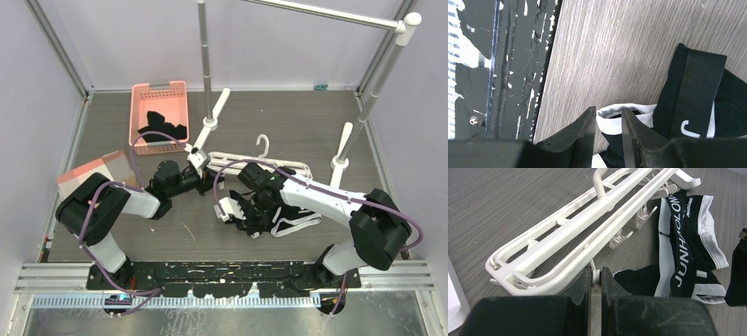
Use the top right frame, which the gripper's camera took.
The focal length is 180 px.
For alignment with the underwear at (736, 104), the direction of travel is right.
